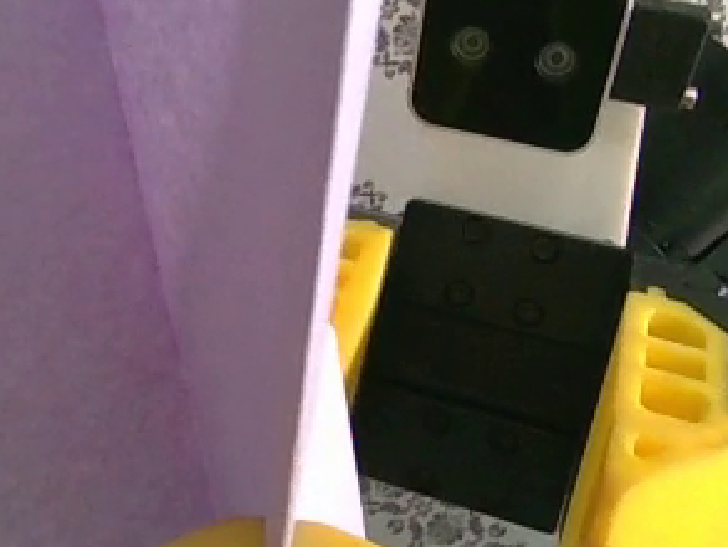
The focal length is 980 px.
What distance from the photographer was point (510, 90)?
218 mm

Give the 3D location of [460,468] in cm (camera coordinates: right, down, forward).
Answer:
(2.2, 4.5, 23.3)

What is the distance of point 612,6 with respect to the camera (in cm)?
20.4

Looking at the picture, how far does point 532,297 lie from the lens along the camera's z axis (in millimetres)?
225

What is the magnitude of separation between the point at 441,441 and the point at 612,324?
0.155ft

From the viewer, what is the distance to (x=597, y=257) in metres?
0.22

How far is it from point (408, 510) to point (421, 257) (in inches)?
24.11

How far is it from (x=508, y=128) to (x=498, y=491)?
0.08m

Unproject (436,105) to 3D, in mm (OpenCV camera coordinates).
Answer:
(16, -38, 224)

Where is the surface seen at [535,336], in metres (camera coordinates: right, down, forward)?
(0.038, 0.014, 0.226)

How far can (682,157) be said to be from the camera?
11.17 inches

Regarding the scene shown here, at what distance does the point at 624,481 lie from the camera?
0.15 m

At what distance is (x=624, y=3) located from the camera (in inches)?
8.01

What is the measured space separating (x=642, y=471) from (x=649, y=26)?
0.10 m

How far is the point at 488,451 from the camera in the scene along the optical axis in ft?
0.76

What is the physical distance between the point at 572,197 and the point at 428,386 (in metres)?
0.06

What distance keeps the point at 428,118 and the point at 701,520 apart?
106 millimetres

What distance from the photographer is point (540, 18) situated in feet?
0.69
